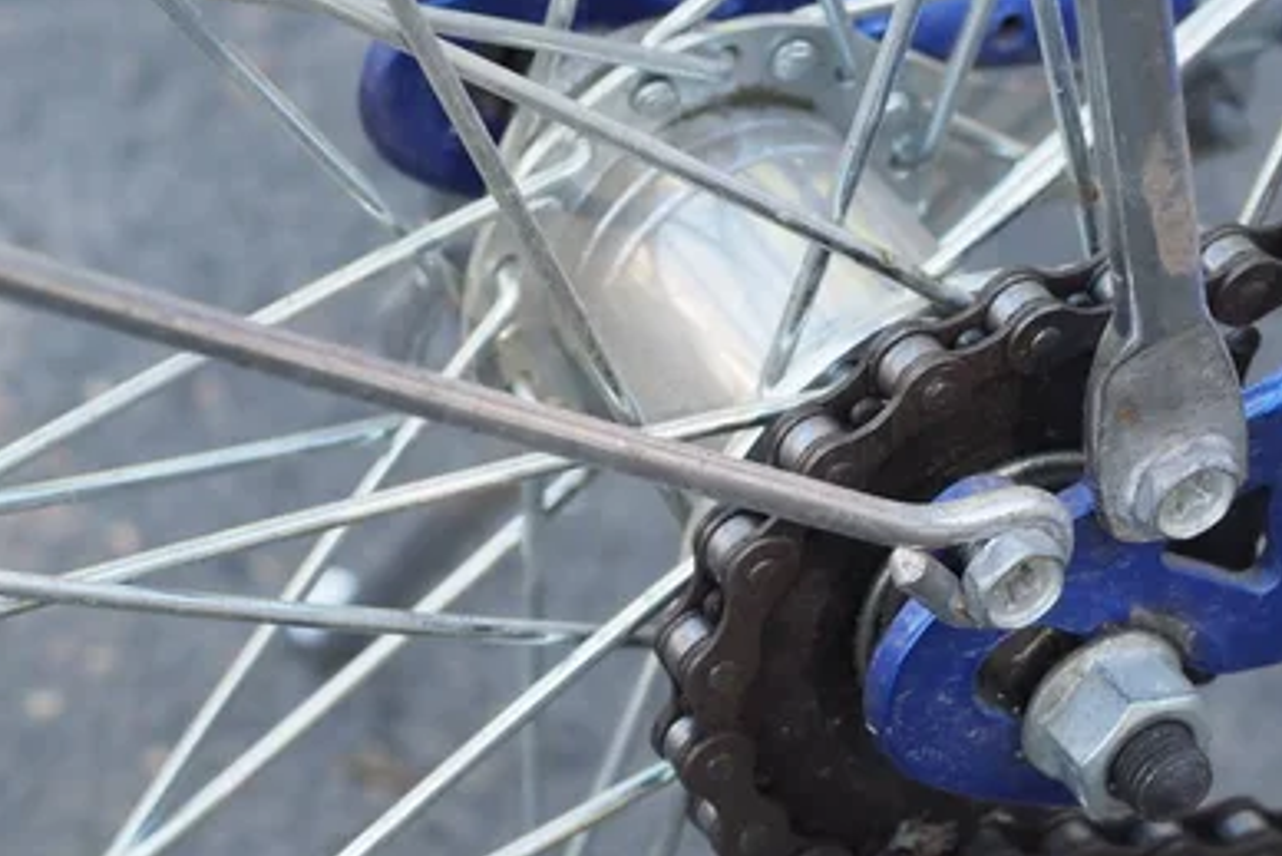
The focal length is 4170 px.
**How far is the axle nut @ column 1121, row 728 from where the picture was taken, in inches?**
roughly 21.8in

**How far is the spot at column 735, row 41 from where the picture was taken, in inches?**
roughly 23.6in

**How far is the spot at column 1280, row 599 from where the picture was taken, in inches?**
roughly 22.4in

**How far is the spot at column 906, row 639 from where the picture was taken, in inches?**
roughly 21.5in

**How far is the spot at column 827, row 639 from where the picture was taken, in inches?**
roughly 22.1in

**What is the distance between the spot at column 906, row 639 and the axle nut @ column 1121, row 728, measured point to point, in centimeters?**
roughly 3.1cm

